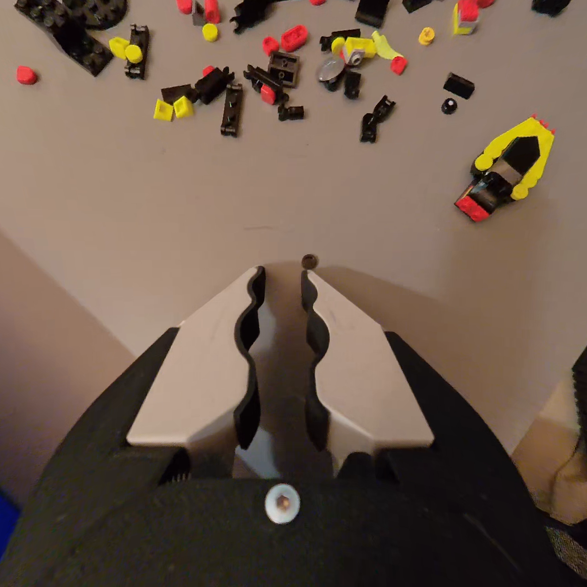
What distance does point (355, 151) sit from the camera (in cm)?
16.7

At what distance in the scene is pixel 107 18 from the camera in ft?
0.524

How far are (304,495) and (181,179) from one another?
156 mm

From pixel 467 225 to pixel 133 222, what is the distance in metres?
0.181

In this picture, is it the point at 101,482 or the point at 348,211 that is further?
the point at 348,211

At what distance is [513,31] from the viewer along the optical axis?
0.598ft

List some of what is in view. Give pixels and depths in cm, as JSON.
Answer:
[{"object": "small dark round stud", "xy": [309, 260], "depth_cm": 15.8}]

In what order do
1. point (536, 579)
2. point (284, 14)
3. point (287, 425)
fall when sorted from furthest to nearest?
point (284, 14) → point (287, 425) → point (536, 579)

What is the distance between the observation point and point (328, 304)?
108 mm

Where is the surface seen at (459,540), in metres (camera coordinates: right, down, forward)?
(0.026, 0.039, 0.045)

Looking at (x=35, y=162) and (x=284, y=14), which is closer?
(x=35, y=162)

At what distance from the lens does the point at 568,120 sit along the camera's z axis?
17.9 centimetres

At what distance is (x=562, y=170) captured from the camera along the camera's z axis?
0.575 ft

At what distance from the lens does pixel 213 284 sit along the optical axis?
5.98 inches

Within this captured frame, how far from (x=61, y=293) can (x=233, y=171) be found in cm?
10.7

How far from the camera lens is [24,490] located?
13.3cm

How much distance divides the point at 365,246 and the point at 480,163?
0.238 feet

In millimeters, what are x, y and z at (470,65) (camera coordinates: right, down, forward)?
(102, -132, 178)
